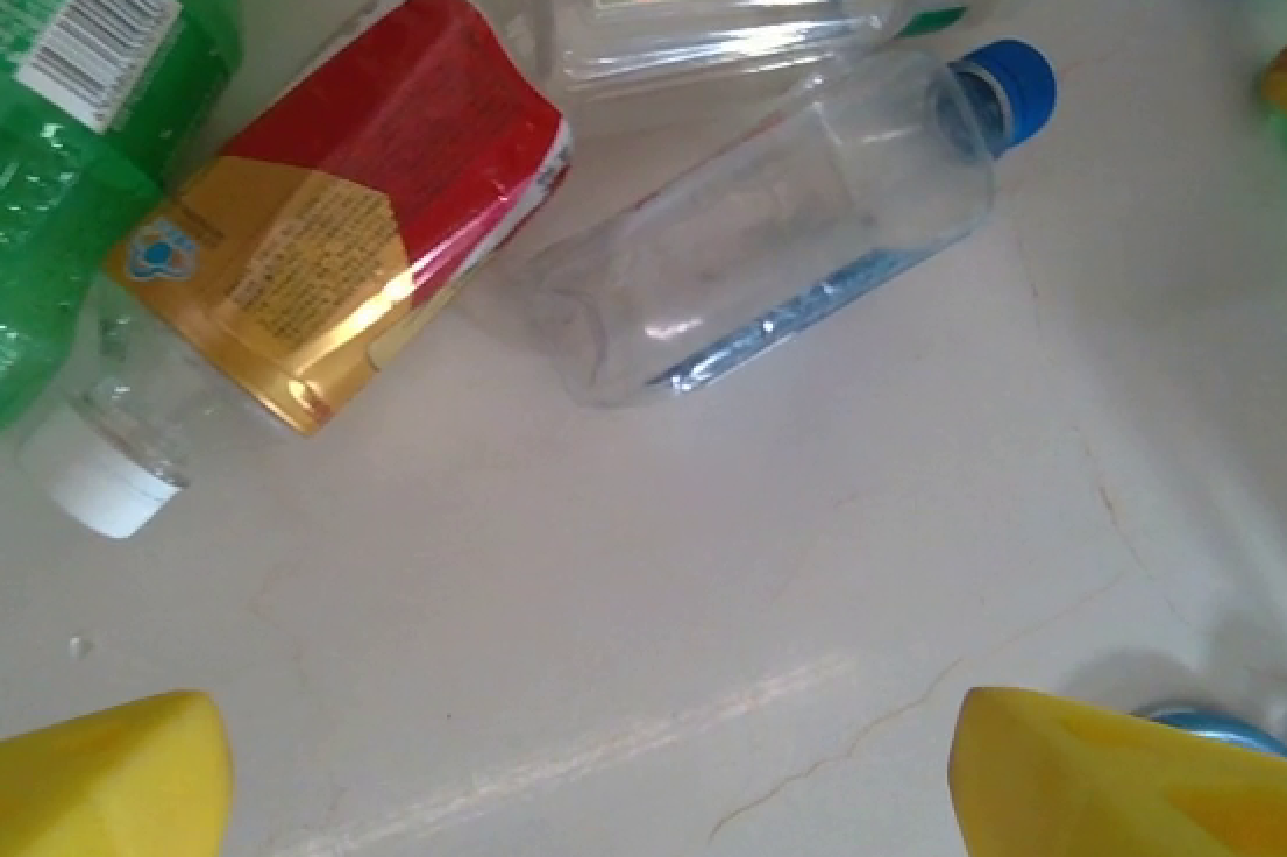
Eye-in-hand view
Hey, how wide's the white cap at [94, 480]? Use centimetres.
Approx. 1.6 centimetres
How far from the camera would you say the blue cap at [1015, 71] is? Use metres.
Approx. 0.252 metres
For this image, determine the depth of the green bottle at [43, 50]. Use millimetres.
Approx. 166 millimetres
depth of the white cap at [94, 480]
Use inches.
Approx. 7.2 inches
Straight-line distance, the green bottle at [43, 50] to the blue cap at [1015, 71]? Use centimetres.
Approx. 23.8 centimetres
